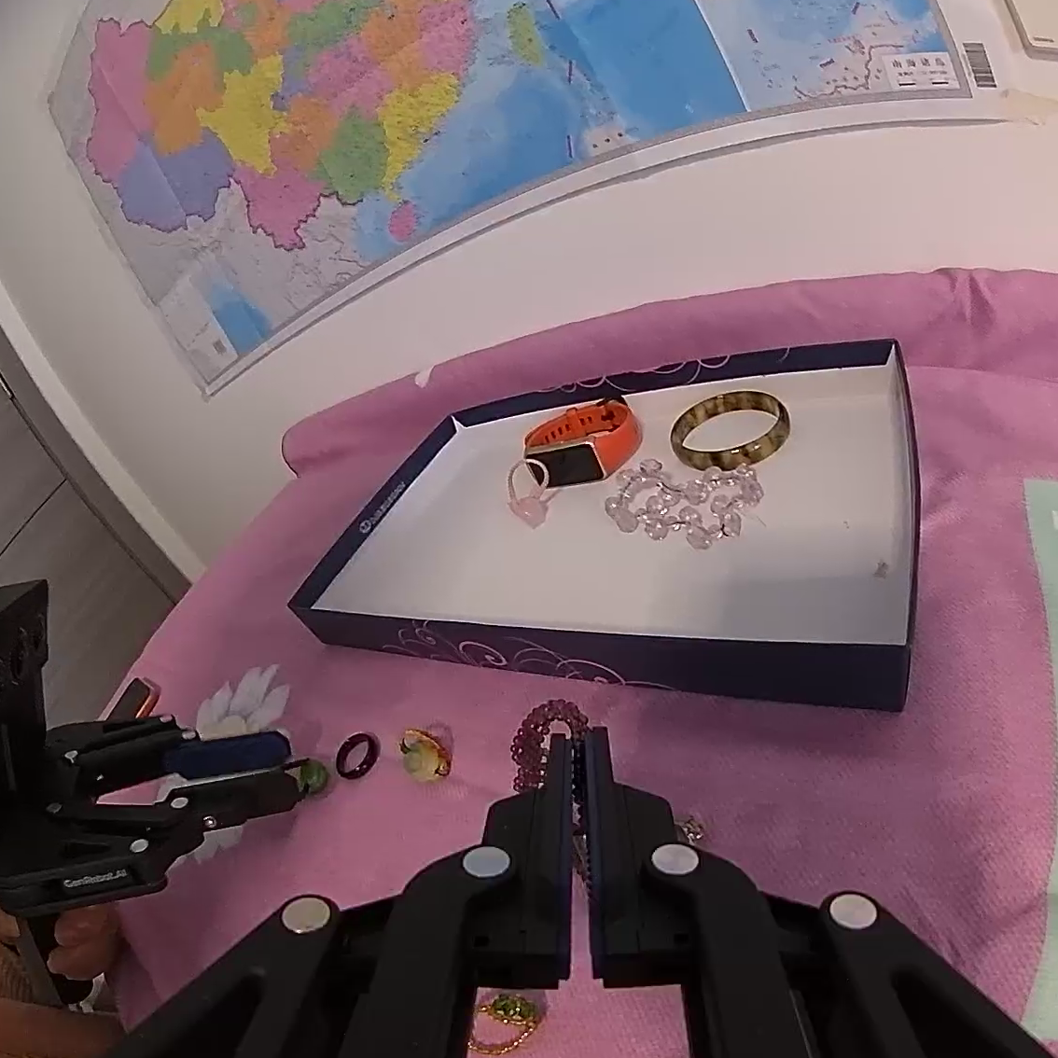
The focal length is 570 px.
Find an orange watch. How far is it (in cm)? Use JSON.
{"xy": [581, 445], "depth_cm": 28.0}
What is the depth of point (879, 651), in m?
0.131
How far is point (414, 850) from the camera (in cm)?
18.7
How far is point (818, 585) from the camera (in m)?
0.191
